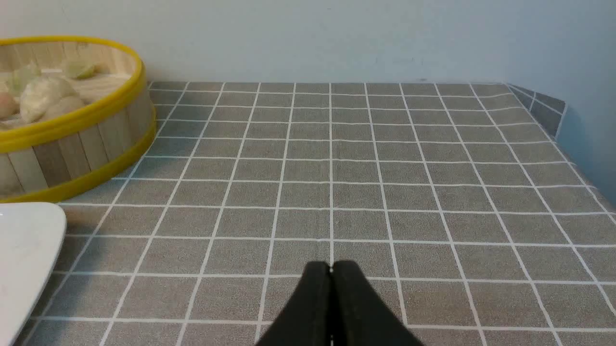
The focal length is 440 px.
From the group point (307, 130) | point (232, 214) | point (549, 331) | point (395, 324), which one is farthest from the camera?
point (307, 130)

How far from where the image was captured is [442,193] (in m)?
0.401

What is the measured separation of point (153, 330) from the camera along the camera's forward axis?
0.279m

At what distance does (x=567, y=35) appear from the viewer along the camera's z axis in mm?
566

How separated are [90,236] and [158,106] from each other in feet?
0.761

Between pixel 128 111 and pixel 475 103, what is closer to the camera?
pixel 128 111

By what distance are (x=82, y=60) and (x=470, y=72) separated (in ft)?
1.625

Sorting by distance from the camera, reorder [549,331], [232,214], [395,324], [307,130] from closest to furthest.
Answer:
1. [395,324]
2. [549,331]
3. [232,214]
4. [307,130]

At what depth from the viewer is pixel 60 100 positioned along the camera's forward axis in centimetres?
43.6

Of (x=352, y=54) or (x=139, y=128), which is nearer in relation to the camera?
(x=139, y=128)

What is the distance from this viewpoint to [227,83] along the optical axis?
0.597 meters

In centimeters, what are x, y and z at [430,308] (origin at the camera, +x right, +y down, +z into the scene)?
(7.7, 8.6, 29.6)

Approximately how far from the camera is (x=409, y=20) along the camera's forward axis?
0.555 m

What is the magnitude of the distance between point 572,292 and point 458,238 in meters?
0.086

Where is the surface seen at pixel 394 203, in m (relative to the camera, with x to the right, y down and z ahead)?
(0.069, 0.021, 0.388)

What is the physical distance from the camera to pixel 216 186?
0.405 meters

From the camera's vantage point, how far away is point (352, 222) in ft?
1.203

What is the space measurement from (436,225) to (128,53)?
0.381 metres

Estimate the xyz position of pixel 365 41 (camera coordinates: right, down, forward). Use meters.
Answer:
(0.063, -0.182, 0.570)

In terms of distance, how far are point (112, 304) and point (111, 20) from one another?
403 millimetres

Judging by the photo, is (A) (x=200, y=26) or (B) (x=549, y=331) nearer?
(B) (x=549, y=331)

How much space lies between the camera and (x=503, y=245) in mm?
348

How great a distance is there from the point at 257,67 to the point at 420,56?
0.720 feet
